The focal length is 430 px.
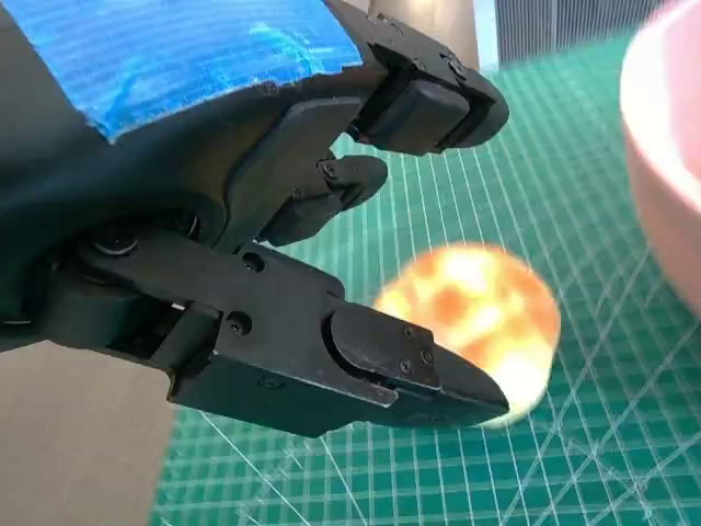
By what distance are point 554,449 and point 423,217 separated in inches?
5.61

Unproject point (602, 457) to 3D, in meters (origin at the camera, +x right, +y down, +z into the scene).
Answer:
(0.093, 0.070, 0.156)

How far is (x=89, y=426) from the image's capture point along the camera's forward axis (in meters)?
0.239

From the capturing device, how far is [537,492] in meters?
0.155

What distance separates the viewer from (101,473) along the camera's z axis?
22.0cm

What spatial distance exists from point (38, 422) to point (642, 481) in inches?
12.05

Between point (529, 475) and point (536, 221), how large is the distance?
13.0 cm

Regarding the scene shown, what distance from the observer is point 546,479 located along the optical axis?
0.514 feet

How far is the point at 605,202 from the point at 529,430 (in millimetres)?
131

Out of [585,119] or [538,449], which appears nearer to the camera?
[538,449]

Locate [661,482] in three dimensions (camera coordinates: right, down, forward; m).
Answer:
(0.107, 0.074, 0.146)

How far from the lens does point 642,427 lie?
15.8 centimetres

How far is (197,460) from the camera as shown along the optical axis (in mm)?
206

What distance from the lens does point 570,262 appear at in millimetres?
211

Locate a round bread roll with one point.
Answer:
(471, 318)

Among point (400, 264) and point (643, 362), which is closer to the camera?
point (643, 362)

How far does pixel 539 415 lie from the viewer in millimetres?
170

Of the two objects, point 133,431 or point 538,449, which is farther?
point 133,431
